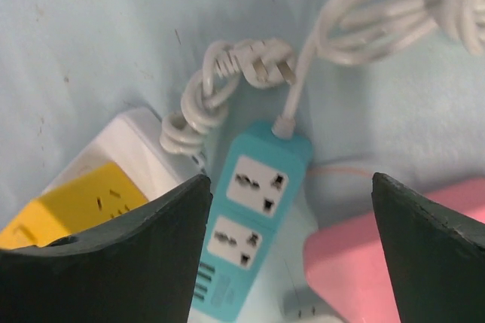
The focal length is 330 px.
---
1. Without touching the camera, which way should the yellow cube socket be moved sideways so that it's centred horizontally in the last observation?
right
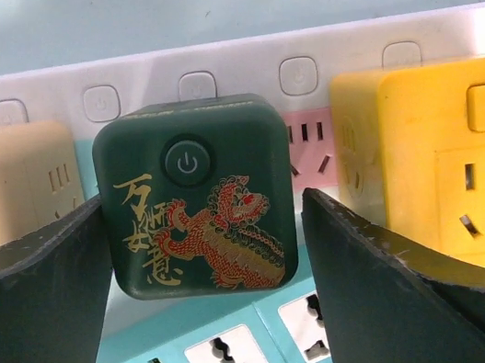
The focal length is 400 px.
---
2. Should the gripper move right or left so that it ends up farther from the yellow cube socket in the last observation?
left
